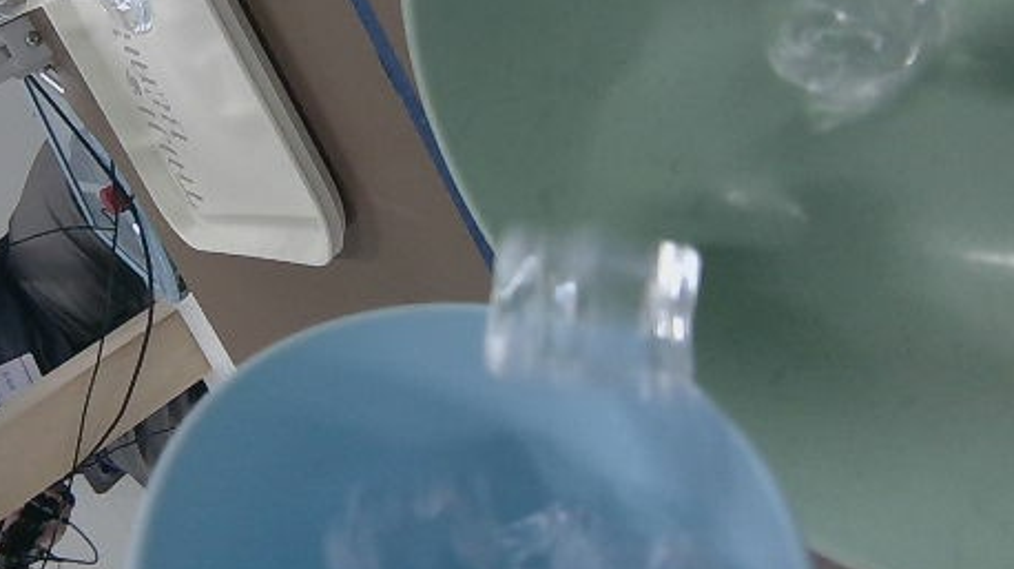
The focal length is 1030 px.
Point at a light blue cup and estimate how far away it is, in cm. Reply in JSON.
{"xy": [370, 499], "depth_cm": 17.5}
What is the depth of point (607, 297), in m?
0.178
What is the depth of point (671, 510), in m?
0.156
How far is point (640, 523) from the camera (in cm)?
16.0
